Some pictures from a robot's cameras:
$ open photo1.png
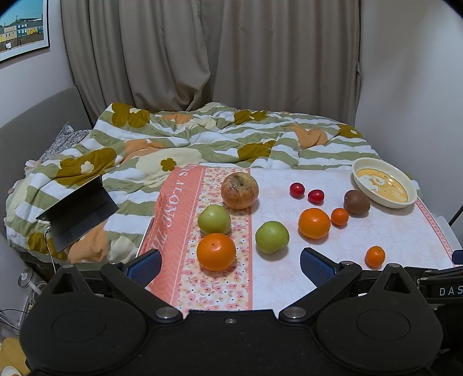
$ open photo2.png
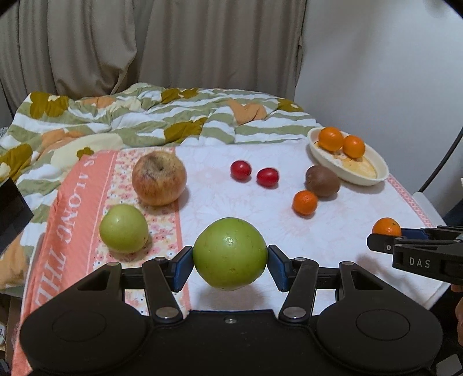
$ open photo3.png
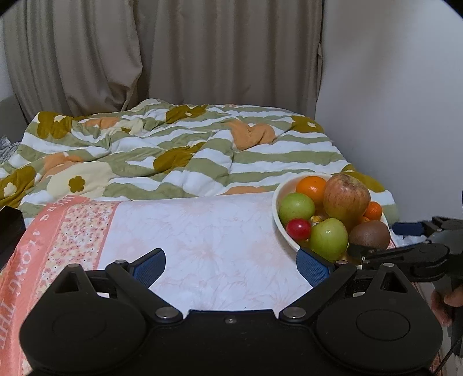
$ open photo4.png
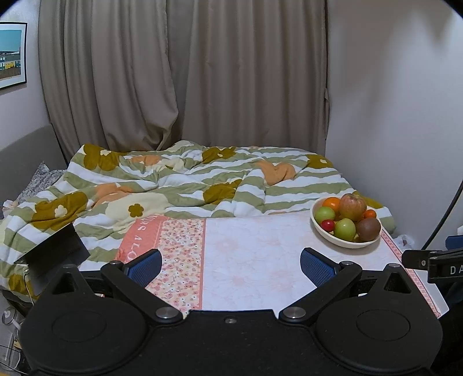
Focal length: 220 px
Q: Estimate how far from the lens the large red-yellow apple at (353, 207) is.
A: 0.436m
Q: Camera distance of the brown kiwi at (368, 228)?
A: 0.409m
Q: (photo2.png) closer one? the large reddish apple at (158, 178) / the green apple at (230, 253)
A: the green apple
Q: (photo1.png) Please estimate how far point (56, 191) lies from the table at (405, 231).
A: 1.164m
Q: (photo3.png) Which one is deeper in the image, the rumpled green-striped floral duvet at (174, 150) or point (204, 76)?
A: point (204, 76)
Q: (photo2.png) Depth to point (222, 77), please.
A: 1.316m
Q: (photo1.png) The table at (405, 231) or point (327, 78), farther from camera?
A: point (327, 78)
